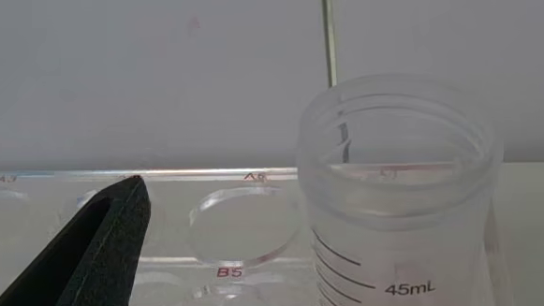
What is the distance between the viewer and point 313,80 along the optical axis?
280 millimetres

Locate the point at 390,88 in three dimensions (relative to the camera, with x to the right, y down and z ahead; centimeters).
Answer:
(5.6, -3.0, 28.0)

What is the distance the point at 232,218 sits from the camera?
278 millimetres

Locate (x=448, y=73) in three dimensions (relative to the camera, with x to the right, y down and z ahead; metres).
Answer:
(0.081, -0.036, 0.272)

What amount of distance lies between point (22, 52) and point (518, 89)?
227mm

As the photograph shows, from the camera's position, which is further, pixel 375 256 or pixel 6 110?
pixel 6 110

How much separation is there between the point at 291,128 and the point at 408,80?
0.196 feet

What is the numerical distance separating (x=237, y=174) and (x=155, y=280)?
0.073 metres

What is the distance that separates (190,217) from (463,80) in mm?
140

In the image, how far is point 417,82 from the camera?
0.277 m

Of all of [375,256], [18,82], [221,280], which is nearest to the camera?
[375,256]

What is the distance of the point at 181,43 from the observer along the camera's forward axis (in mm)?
277

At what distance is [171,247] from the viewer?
268mm

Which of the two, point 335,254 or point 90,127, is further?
point 90,127

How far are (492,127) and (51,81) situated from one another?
0.203m

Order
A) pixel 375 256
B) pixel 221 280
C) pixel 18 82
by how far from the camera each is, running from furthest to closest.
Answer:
pixel 18 82, pixel 221 280, pixel 375 256

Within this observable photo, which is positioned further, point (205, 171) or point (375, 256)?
point (205, 171)

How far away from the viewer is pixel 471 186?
21.4 cm

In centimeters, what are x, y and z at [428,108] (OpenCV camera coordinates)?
(7.4, -2.1, 28.1)

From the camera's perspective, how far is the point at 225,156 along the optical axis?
30.7cm

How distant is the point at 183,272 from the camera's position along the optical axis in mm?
254

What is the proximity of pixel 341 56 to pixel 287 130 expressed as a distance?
4.5cm

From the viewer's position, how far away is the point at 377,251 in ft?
0.278
